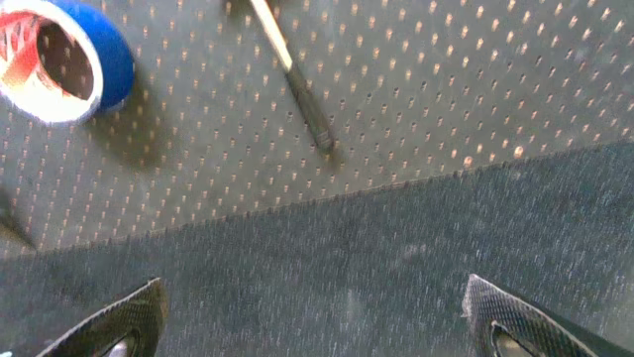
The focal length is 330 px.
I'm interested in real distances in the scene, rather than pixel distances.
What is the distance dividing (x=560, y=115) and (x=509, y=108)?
0.051m

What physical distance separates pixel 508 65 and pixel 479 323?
27.7 centimetres

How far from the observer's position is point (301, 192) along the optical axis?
14.11 inches

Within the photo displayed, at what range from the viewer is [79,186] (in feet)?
1.189

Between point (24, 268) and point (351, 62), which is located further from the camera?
point (24, 268)

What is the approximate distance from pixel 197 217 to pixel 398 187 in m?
0.232

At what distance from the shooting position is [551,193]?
0.291m

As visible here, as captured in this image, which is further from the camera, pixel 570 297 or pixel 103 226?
pixel 103 226

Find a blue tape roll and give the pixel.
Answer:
(64,59)

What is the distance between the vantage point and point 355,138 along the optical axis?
325 mm

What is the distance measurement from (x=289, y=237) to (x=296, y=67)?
163 mm

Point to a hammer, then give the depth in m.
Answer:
(295, 89), 0.297 m

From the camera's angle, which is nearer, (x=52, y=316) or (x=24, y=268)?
(x=52, y=316)

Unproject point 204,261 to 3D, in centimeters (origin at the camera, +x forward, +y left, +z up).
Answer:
(32.9, 11.2, -8.1)

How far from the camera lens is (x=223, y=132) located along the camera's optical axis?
0.324 m

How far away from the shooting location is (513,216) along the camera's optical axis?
0.919 ft

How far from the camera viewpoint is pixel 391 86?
0.298 metres

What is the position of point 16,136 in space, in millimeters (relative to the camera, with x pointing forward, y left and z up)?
(334, 310, 47)

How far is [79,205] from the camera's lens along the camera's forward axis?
37.6cm
